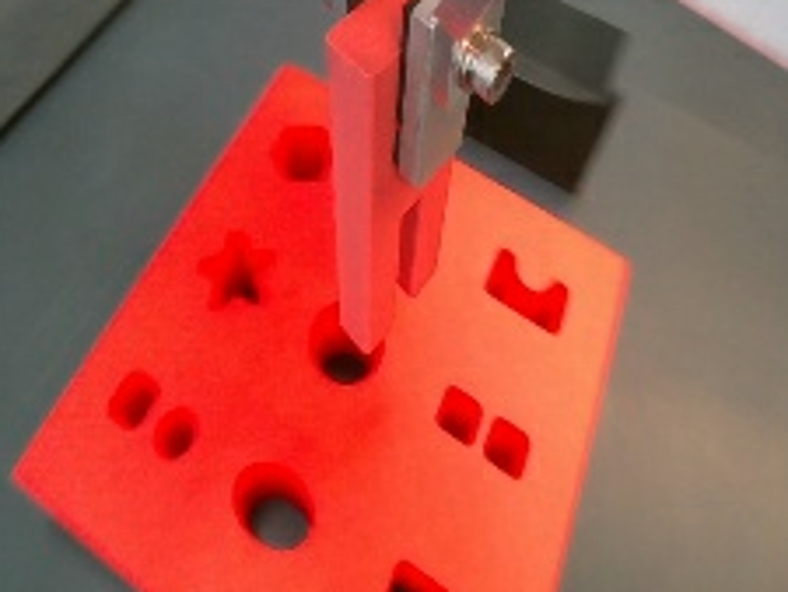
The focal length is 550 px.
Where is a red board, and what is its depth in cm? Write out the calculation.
Position in the image: (443, 467)
Endpoints: (142, 283), (565, 552)
Size in pixels = sqrt((565 - 142)^2 + (552 - 283)^2) = 501 px
Actual size: about 22.5 cm
Distance = focal length * actual size / size in pixels = 550 * 22.5 / 501 = 24.7 cm
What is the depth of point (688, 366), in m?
0.336
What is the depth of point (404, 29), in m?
0.120
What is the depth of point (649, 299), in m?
0.354
